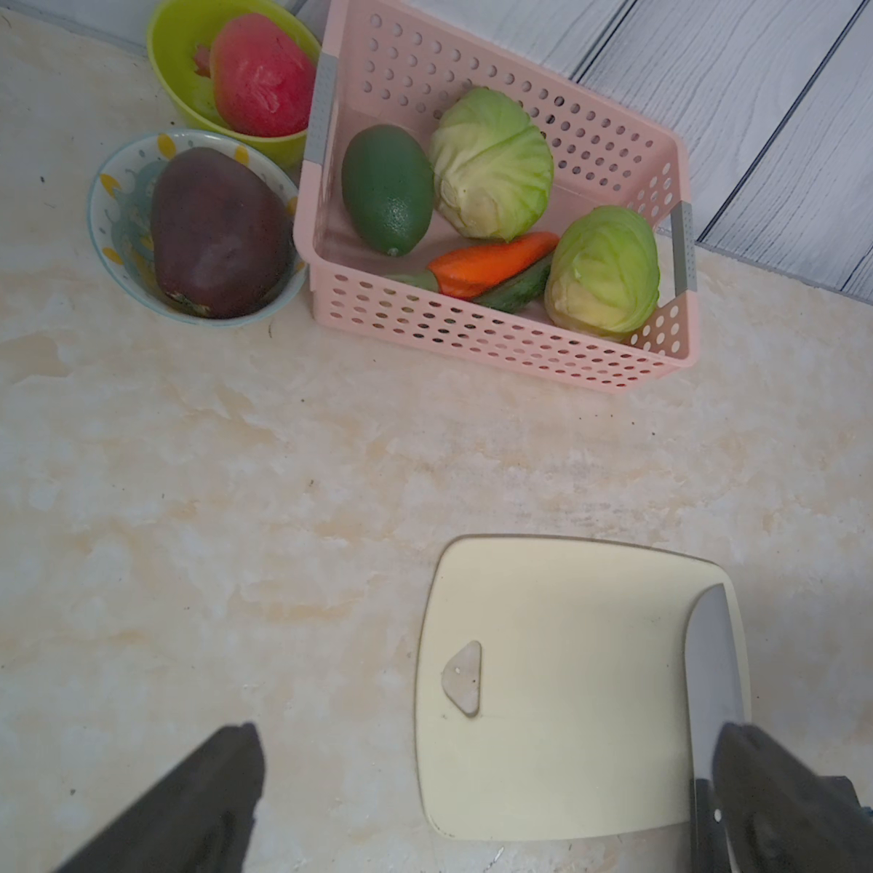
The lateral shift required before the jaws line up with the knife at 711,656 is 21.0 centimetres right.
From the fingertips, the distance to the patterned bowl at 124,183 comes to 34.0 centimetres.
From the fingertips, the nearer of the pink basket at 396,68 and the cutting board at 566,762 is the cutting board.
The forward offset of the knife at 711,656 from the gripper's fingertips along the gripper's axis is 23.5 centimetres.
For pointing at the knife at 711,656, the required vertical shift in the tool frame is down.
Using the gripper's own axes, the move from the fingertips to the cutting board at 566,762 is 7.2 centimetres right, 25.8 centimetres down and 15.6 centimetres forward.
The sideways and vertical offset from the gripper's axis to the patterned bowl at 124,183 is 20.1 centimetres left and 8.9 centimetres up.
